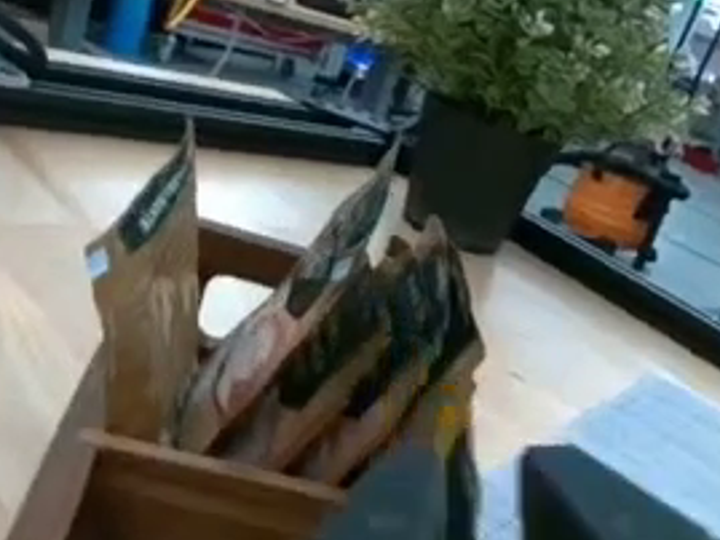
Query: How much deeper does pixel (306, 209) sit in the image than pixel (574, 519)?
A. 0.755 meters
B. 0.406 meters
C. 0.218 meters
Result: B.
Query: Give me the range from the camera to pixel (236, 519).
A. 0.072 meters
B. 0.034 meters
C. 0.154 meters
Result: C.
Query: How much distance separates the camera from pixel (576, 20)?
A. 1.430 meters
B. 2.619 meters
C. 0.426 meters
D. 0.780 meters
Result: C.
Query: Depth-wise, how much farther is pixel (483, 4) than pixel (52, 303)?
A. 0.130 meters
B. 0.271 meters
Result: A.
